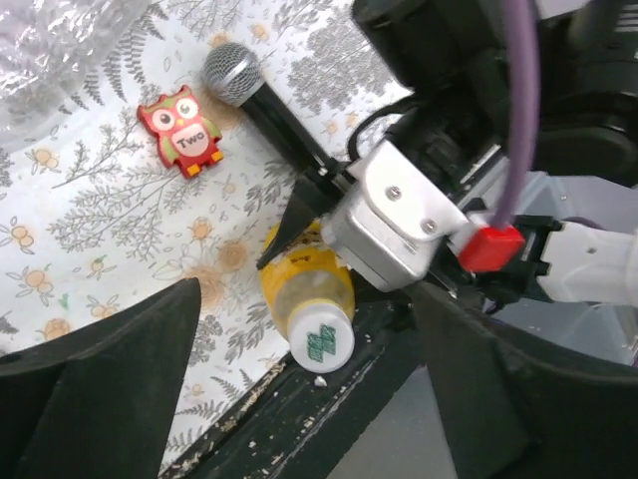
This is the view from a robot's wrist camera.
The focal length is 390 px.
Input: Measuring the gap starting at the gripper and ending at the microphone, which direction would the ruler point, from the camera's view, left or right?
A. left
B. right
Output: A.
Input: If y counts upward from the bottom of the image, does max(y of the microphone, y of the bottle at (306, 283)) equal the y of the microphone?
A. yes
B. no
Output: A.
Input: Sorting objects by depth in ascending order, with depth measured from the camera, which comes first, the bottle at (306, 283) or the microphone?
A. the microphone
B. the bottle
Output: B.
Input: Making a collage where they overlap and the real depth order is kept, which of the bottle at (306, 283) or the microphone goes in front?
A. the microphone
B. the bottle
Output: B.
